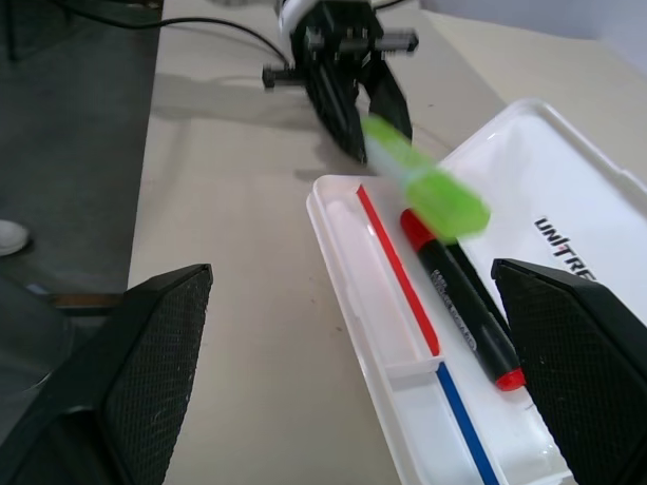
At what distance from the camera does the red-capped black marker at pixel [460, 298] appear? Use a full sentence.
Along the camera's viewing axis, the red-capped black marker at pixel [460, 298] is 25.4 centimetres out.
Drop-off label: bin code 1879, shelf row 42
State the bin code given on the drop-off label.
1879
In terms of distance from the camera, does the spot at pixel [397, 271] exceed the spot at pixel [338, 396]? Yes or no?
Yes
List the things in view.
Gripper, green object, white tray, red-capped black marker, red strip, blue strip, cable, table
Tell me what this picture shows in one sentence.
A black robotic gripper holds a blurry green object over a white tray containing a red-capped black marker on a light-coloured table.
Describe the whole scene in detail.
A white plastic tray sits on a pale tabletop, holding a black marker with a red cap, another dark item beside it, and thin red and blue strips. Above the tray, a black robotic gripper with a cable holds a blurry bright green and whitish object. Dark gripper fingers show at the lower left and right, and a grey floor is visible at the left.
